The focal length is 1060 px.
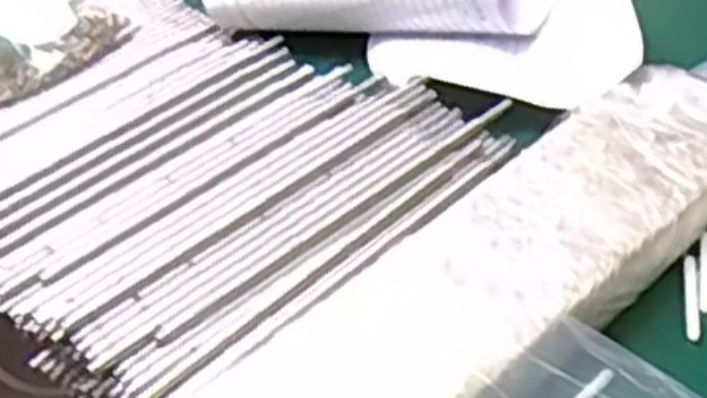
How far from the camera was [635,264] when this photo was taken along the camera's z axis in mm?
541

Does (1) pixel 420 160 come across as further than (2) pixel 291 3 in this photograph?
No

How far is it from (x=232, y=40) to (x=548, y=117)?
272mm

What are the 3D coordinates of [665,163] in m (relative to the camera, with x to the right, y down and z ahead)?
(0.176, -0.021, 0.583)

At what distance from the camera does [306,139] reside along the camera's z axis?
26.56 inches

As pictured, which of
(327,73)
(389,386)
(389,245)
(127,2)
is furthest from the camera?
(127,2)

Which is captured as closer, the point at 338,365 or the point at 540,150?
the point at 338,365

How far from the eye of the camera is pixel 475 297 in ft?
1.708

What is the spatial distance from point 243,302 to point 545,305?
0.156 meters

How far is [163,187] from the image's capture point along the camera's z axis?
675mm

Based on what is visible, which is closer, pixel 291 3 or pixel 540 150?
pixel 540 150

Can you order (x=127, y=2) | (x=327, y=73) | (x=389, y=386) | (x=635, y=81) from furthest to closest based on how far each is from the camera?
(x=127, y=2) > (x=327, y=73) > (x=635, y=81) > (x=389, y=386)

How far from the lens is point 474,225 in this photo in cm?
56.8

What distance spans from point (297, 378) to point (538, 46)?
13.31 inches

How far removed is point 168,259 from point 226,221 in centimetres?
4.4

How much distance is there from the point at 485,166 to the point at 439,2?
16.3 centimetres

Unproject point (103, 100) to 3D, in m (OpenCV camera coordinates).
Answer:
(-0.171, -0.067, 0.773)

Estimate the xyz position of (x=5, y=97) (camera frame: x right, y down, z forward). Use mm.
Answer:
(-239, -69, 787)

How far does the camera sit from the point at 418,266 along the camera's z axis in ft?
1.802

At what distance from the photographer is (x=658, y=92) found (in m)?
0.630

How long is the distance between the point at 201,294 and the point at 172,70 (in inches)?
10.66

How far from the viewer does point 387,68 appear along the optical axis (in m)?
0.739

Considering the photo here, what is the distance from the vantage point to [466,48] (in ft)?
2.446
